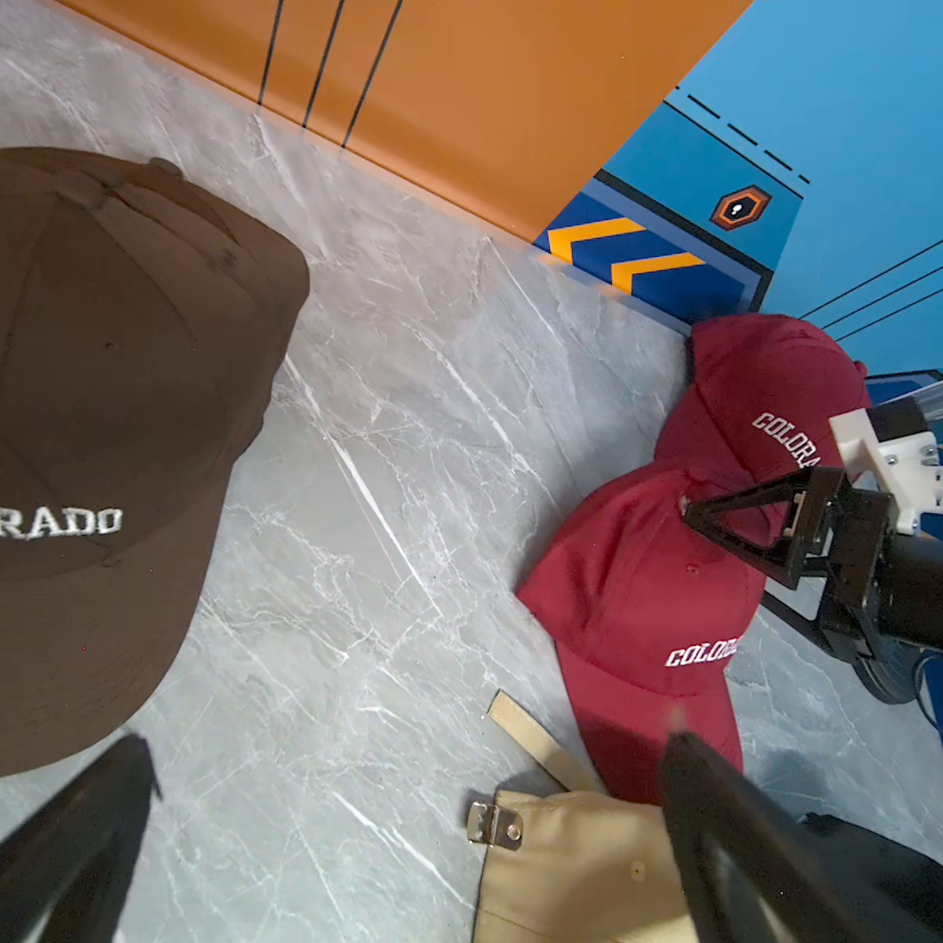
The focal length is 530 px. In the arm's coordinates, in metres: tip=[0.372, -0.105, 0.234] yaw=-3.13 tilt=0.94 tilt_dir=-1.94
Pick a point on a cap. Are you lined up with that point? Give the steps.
Cap: pixel (36, 313)
Spot straight below the gripper: (221, 718)
Error right in the picture ~ -0.093 m
Error up in the picture ~ 0.120 m
Picture right, in the arm's axes = (cos(yaw), sin(yaw)) = (cos(-3.13), sin(-3.13)) = (-1.000, -0.012)
Picture up, in the arm's axes = (-sin(yaw), cos(yaw)) = (0.012, -1.000)
Move = error right * picture right + error up * picture up = -0.093 * (-1.000, -0.012) + 0.120 * (0.012, -1.000) = (0.094, -0.119) m
New position = tip + move = (0.372, -0.105) + (0.094, -0.119) = (0.466, -0.224) m
Length of the move = sqrt(0.094**2 + (-0.119)**2) = 0.152 m
Lined up (within 0.02 m)? 0.152 >= 0.02, so no
